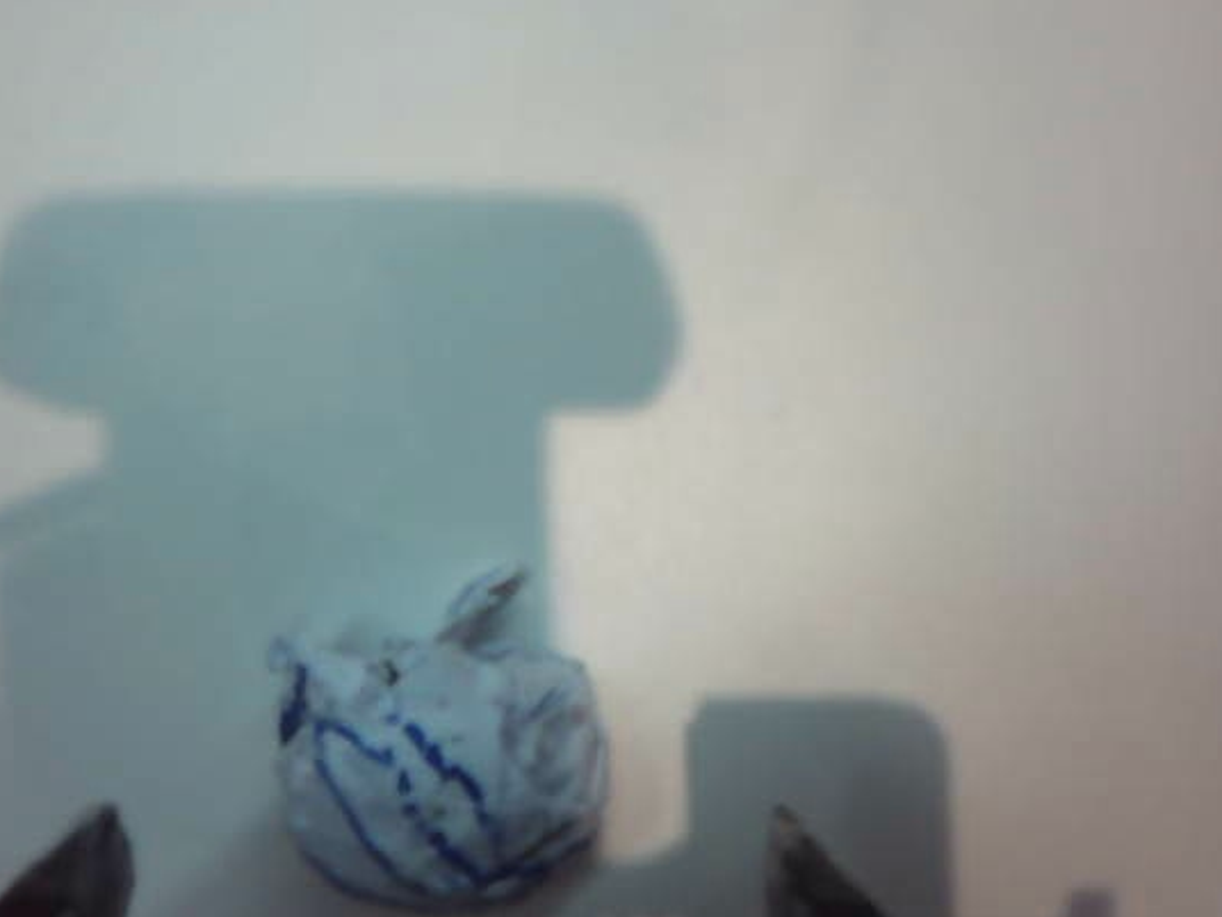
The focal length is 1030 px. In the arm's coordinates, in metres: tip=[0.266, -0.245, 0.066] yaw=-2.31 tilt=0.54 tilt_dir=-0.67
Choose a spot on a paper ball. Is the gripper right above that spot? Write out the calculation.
Paper ball: at (438, 769)
Spot straight below the gripper: (452, 820)
Offset right in the image ≈ -0.002 m
Offset up in the image ≈ 0.005 m
Image right, in the arm's axes = (cos(yaw), sin(yaw)) = (cos(-2.31), sin(-2.31)) = (-0.674, -0.739)
Image up, in the arm's axes = (-sin(yaw), cos(yaw)) = (0.739, -0.674)
Move = offset right × image right + offset up × image up = -0.002 × (-0.674, -0.739) + 0.005 × (0.739, -0.674) = (0.005, -0.002) m
New position = tip + move = (0.266, -0.245) + (0.005, -0.002) = (0.271, -0.247) m
Distance to move = √(0.005² + (-0.002)²) = 0.005 m
Lined up (within 0.02 m)? 0.005 < 0.02, so yes
